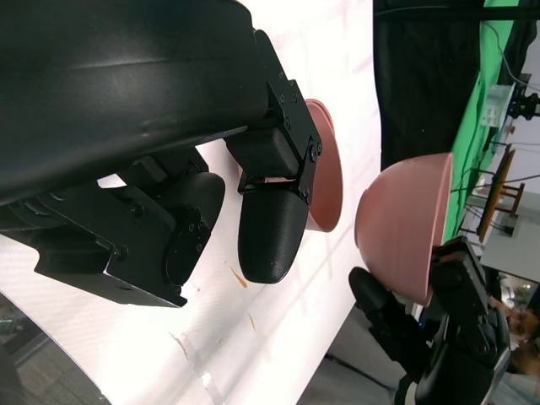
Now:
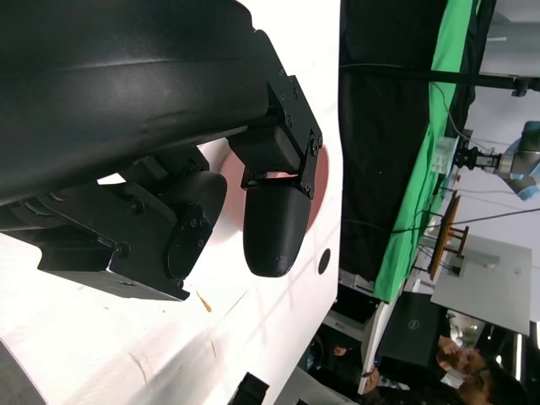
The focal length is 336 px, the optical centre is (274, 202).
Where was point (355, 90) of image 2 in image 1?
[393, 40]
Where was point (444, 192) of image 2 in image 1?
[495, 147]
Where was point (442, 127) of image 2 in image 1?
[495, 74]
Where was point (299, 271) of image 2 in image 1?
[337, 240]
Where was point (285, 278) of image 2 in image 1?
[323, 248]
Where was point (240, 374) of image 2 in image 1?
[281, 342]
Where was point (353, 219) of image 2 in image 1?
hidden
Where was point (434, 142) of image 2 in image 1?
[486, 91]
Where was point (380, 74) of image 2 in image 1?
[422, 19]
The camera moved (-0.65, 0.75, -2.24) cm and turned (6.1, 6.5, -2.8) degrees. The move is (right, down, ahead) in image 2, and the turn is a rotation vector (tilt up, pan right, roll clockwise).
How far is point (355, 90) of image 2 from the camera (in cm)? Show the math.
Match in image 1: (393, 40)
Lens distortion: small
Without the rotation = (393, 40) rotated by (-6.1, -6.5, 2.8) degrees = (354, 91)
Shift in x = 354 - 355 = -1 px, too small to triangulate
Depth ≈ 88.0 cm
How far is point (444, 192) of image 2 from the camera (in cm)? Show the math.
Match in image 1: (495, 147)
Lens distortion: small
Without the rotation = (495, 147) rotated by (-6.1, -6.5, 2.8) degrees = (444, 195)
Shift in y = 195 - 192 = 3 px, too small to triangulate
Depth ≈ 137.1 cm
